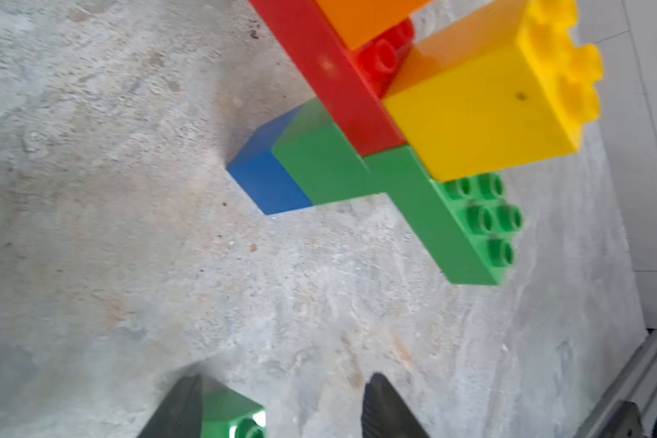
(1) how far is the yellow brick at [491, 99] in front of gripper along the direction its pointing
No need to be exact.
Solution: 30 mm
(2) From the tips of the fingers, how far forward along the approach axis is the long green brick at [459, 216]? No need to be exact.
Solution: 45 mm
(3) Where's the long green brick at [459, 216] relative to the claw, left or right?
Solution: right
(4) Distance and direction, both horizontal and vertical, from the gripper's aim to the yellow brick at [491, 99]? No need to be exact.
Solution: right by 51 mm, up by 59 mm
